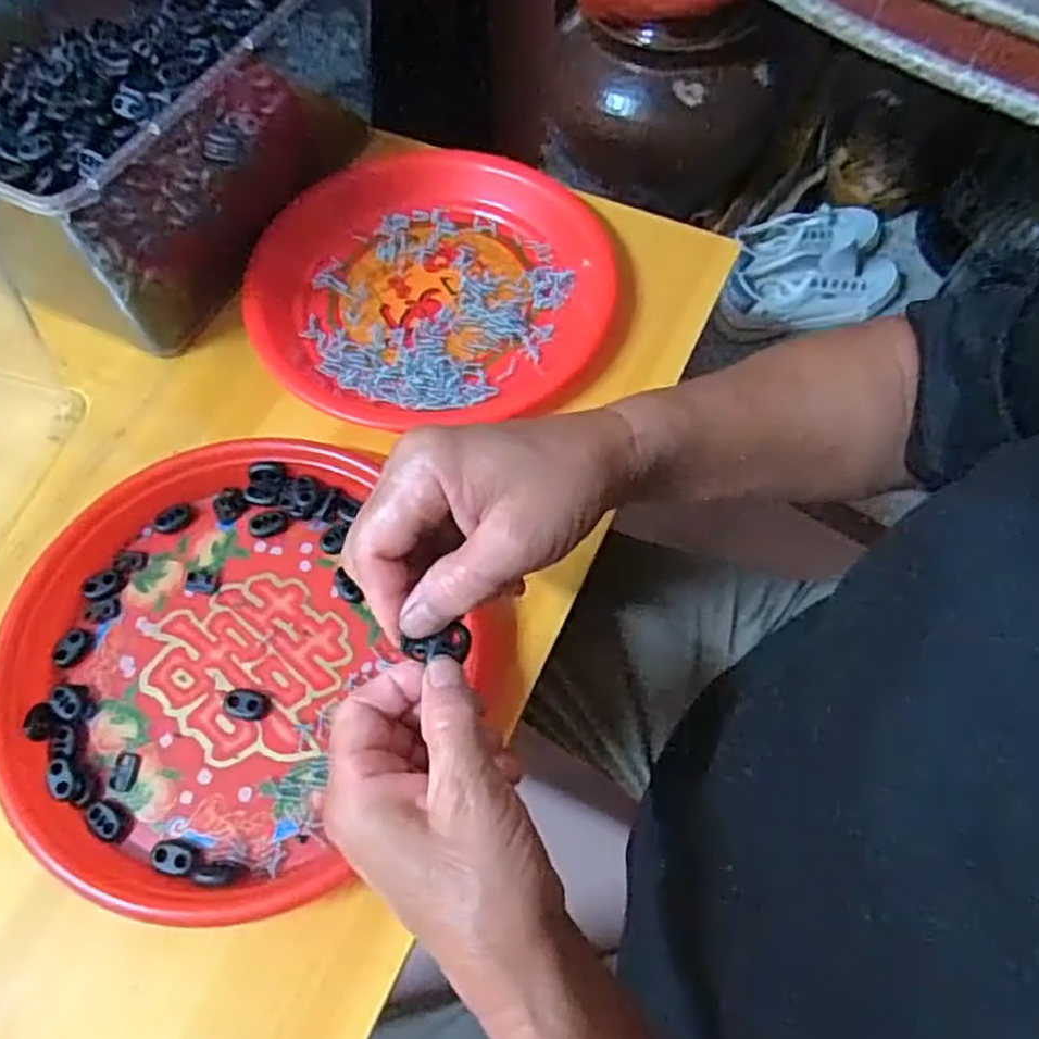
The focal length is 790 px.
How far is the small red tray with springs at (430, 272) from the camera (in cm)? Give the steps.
Endpoints: (241, 291), (622, 289)
Physical span: about 24.9 cm
Span in pixels = sqrt((622 - 241)^2 + (291 - 289)^2) = 381 px
Depth = focal length * physical span / span in pixels = 790 * 24.9 / 381 = 51.6 cm
